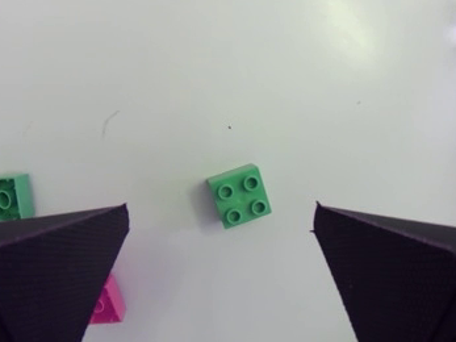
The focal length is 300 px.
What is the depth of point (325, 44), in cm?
20.2
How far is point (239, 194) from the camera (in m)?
0.179
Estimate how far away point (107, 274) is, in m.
0.091
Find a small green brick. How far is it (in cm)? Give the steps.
Pixel: (237, 186)
Opposite edges: (215, 204), (263, 187)
Size in pixels = sqrt((263 - 215)**2 + (204 - 187)**2) = 51 px
Actual size ~ 3.1 cm
Distance from the camera = focal length * actual size / size in pixels = 300 * 3.1 / 51 = 18.2 cm
